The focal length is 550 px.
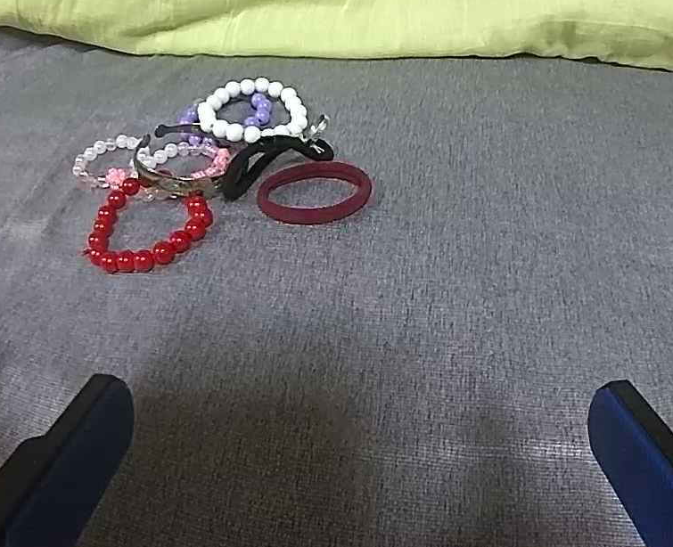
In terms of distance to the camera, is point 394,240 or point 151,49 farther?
point 151,49

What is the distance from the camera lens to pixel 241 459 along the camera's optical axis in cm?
16.8

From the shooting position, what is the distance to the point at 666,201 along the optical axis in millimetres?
248

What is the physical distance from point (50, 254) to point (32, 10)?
0.29 metres

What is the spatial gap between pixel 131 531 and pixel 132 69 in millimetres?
364

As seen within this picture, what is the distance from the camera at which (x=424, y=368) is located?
0.622 feet

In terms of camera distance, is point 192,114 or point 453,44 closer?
point 192,114

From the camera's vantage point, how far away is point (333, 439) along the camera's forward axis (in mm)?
172

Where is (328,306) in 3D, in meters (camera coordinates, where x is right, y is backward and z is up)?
(-0.003, -0.213, -0.013)

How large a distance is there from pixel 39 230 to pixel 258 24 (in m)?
0.24

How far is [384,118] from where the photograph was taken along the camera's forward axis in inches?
12.34

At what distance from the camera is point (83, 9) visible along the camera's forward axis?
388 millimetres

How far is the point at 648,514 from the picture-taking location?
80 mm

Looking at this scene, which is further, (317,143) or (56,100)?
(56,100)

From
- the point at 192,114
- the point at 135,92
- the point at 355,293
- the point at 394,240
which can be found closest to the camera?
the point at 355,293

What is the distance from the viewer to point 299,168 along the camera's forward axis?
274 mm

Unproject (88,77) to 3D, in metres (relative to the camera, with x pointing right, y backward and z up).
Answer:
(-0.205, -0.395, 0.156)

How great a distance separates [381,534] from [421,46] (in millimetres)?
333

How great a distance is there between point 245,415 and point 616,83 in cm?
33.9

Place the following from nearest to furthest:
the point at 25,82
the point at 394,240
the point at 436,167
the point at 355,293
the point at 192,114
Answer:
1. the point at 355,293
2. the point at 394,240
3. the point at 436,167
4. the point at 192,114
5. the point at 25,82

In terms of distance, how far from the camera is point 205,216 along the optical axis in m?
0.25

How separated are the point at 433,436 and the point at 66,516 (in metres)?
0.12

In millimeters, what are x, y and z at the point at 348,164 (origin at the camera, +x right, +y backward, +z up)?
(6, -274, 55)
